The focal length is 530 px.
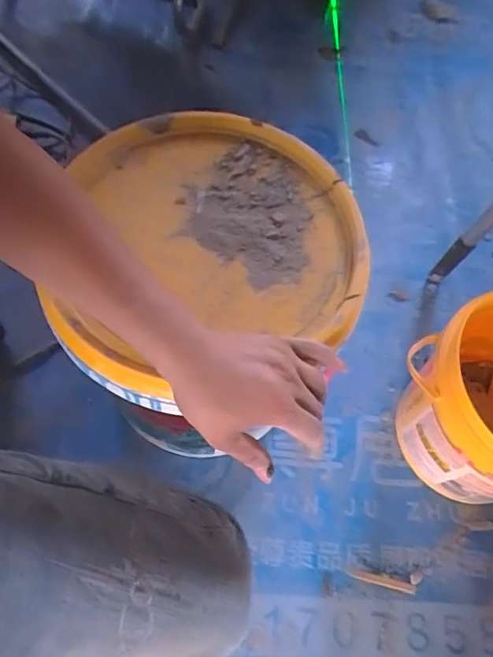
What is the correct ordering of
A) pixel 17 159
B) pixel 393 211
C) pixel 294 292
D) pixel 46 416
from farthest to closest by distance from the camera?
pixel 393 211 > pixel 46 416 > pixel 294 292 > pixel 17 159

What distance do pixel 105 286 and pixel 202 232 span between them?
148 mm

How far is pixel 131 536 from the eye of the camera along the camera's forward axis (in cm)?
42.8

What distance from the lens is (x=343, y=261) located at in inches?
19.33

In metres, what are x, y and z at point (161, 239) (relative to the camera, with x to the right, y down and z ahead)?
(-0.080, -0.084, 0.498)

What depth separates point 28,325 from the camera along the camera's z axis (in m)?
0.807

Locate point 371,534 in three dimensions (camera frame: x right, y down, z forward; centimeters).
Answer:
(16.9, 27.9, 71.2)

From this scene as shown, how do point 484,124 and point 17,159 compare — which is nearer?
point 17,159

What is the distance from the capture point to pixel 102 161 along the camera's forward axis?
1.678 feet

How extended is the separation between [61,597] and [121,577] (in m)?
0.045

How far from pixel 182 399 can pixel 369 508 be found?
441 millimetres

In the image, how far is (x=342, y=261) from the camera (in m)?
0.491

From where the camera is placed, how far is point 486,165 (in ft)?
3.280

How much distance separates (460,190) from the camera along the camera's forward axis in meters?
1.004

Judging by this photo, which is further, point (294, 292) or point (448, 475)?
point (448, 475)

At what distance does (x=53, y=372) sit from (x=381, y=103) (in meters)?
0.745

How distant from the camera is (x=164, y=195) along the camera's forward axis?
512 mm

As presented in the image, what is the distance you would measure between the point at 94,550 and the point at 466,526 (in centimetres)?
53.8

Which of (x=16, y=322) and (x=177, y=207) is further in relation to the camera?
(x=16, y=322)

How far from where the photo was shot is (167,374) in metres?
0.392

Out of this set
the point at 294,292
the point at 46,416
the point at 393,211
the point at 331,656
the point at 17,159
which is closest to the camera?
the point at 17,159

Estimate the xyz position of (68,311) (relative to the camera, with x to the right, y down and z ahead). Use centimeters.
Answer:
(-14.8, -1.4, 43.8)

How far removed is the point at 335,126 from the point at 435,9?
1.216 feet
